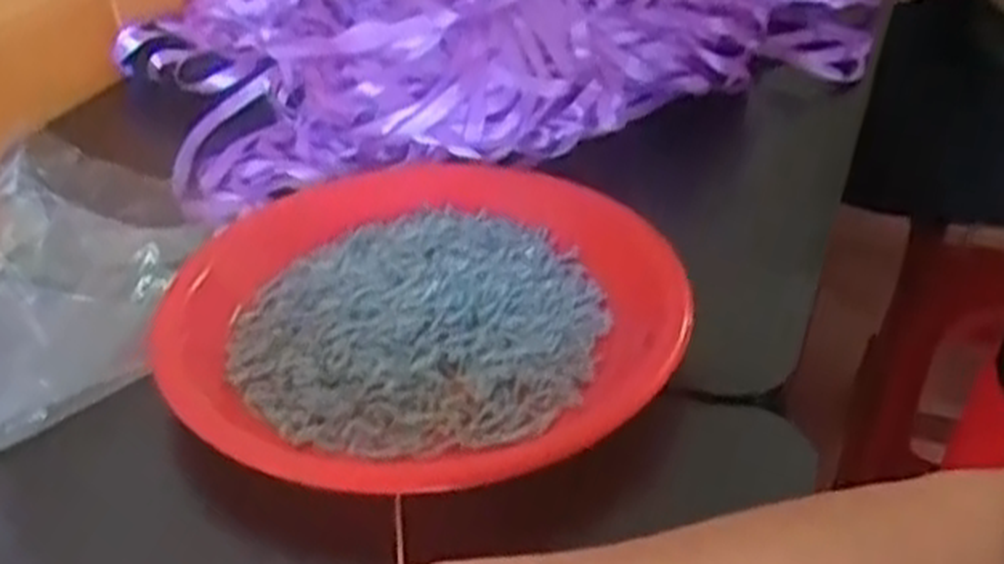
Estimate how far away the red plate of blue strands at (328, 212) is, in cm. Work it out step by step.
Endpoints: (153, 327), (691, 327)
True size ≈ 24.4 cm
Size in pixels = 691 - 153 = 538 px
Focal length ≈ 1080 px
Depth = focal length × true size / size in pixels = 1080 × 24.4 / 538 = 49.0 cm
